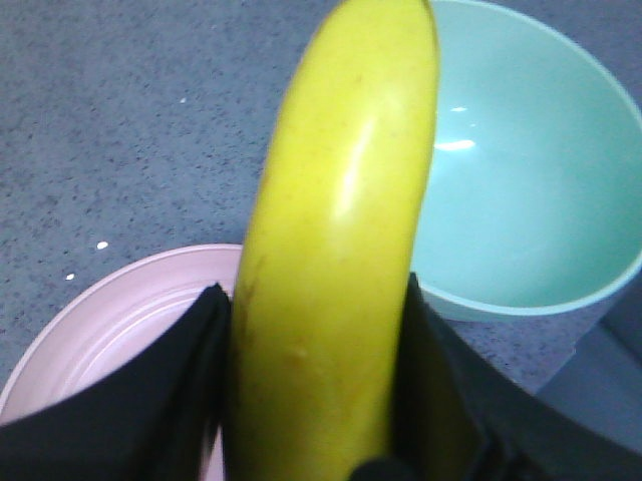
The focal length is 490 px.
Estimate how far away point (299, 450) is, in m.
0.096
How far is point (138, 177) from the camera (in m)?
0.321
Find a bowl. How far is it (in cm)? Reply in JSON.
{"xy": [529, 230], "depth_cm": 31.4}
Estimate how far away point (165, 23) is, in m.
0.388
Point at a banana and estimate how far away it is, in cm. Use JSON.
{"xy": [319, 291], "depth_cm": 9.6}
